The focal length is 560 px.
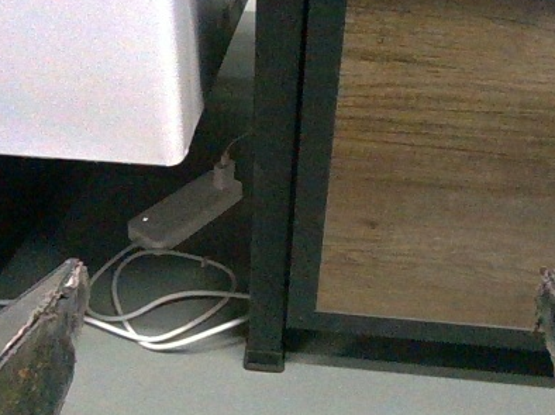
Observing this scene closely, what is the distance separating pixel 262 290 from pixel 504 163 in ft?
0.947

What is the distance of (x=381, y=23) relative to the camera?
43.2 centimetres

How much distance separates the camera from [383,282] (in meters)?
0.603

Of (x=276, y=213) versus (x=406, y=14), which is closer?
(x=406, y=14)

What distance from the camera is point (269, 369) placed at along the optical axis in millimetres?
722

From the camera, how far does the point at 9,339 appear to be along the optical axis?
0.075 meters

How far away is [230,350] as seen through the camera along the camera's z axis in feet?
2.471

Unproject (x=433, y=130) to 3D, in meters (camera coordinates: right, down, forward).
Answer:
(0.134, -0.067, 0.485)

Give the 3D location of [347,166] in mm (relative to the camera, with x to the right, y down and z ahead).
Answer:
(63, -38, 515)

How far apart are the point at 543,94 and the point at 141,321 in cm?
57.6

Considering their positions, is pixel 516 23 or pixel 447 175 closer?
pixel 516 23

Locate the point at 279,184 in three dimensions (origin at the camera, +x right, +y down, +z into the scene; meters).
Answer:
(0.002, -0.022, 0.538)

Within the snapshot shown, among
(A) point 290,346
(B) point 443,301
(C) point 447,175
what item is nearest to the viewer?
(C) point 447,175

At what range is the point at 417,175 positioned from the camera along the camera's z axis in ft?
1.692

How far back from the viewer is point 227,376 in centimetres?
72.5

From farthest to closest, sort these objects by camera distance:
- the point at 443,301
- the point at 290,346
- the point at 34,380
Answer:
the point at 290,346
the point at 443,301
the point at 34,380

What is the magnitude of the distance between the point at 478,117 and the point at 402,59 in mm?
85

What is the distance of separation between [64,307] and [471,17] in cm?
41.4

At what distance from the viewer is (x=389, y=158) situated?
50.6 centimetres

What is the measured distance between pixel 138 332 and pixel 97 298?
83mm

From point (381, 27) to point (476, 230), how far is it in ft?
0.746

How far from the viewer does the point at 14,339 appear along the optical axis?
0.076 meters
